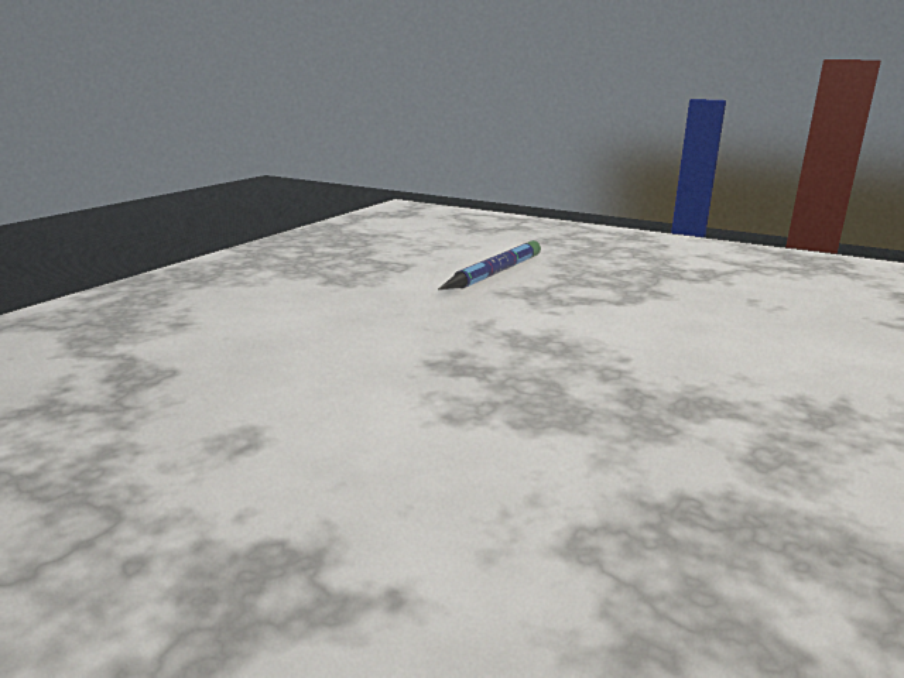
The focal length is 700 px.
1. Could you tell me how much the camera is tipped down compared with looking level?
22 deg
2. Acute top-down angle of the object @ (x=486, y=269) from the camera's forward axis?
34 deg
